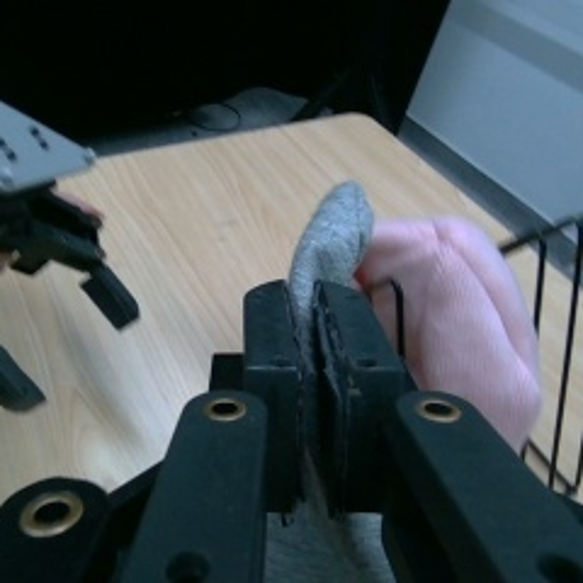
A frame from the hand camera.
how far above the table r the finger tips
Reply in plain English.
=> The drop is 9.8 in.
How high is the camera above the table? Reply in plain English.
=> The camera is at 13.2 in.
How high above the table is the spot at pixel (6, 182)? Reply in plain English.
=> Its height is 7.5 in.
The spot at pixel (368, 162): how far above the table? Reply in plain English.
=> Its height is 0.0 in.
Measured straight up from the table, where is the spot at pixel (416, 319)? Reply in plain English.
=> It's 6.5 in up.
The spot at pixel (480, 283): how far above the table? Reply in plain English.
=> Its height is 7.3 in.
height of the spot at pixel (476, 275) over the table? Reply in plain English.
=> Its height is 7.4 in.
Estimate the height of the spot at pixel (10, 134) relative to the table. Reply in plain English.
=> Its height is 7.8 in.
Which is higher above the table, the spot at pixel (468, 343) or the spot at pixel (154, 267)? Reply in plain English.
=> It's the spot at pixel (468, 343).
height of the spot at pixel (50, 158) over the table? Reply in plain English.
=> Its height is 7.4 in.
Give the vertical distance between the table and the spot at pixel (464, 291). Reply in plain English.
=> It's 7.2 in up.
